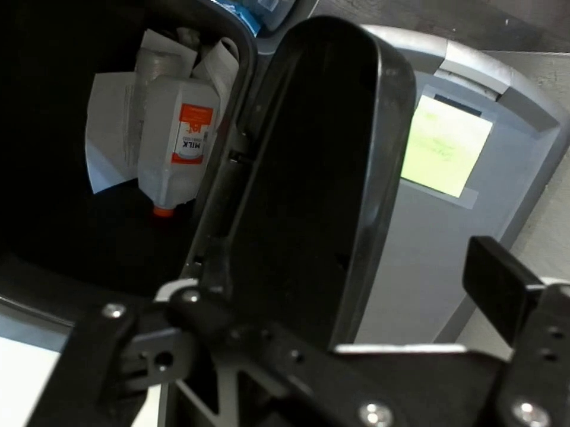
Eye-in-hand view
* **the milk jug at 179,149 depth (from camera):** 29.0 inches.
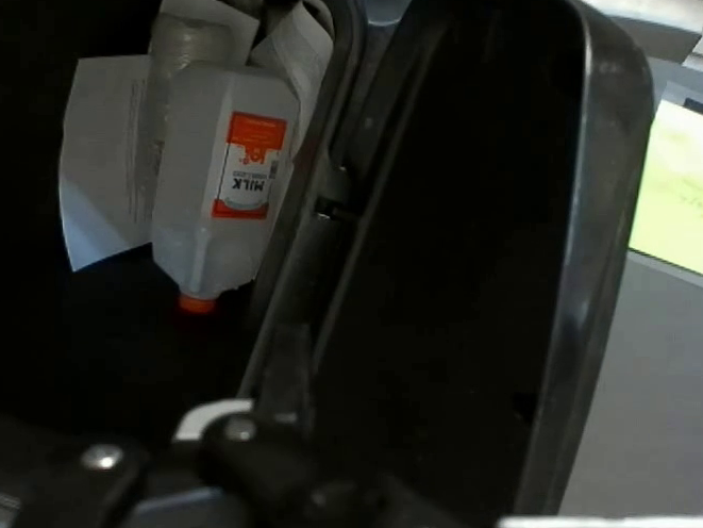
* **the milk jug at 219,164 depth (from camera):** 29.1 inches.
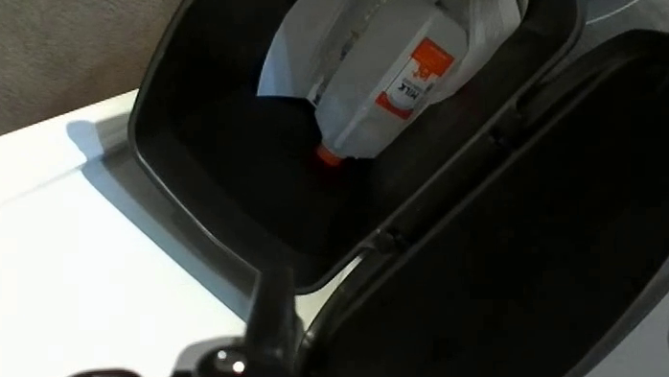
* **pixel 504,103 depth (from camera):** 23.5 inches.
